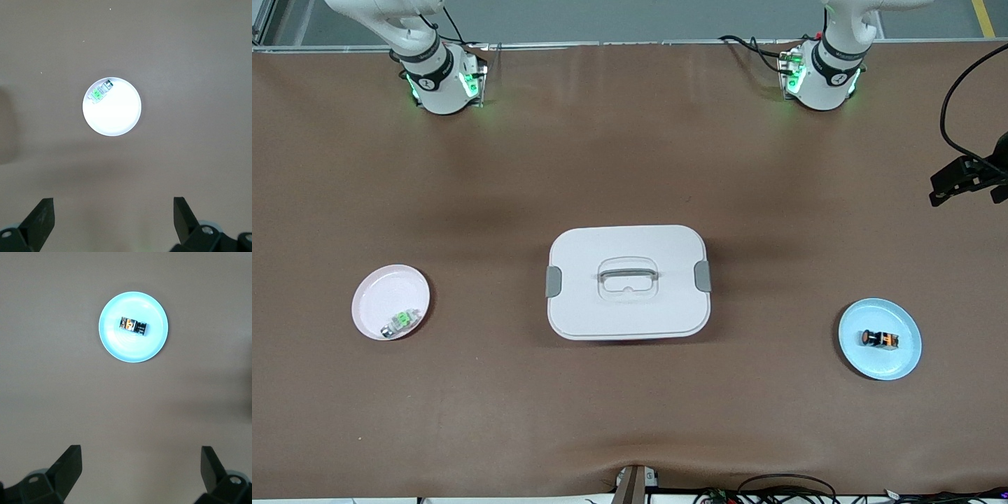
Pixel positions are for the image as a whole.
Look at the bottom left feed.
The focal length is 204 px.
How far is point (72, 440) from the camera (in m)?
0.607
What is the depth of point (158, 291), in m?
0.546
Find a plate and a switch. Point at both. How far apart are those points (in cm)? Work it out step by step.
Plate: pixel (136, 349), depth ≈ 56.3 cm
Switch: pixel (134, 325), depth ≈ 52.0 cm
Difference across the image ≈ 5.4 cm
Depth difference = 56.3 - 52.0 = 4.3 cm
Distance = sqrt(difference across the image^2 + depth difference^2) = sqrt(5.4^2 + 4.3^2) = 6.9 cm
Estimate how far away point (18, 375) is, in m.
0.582
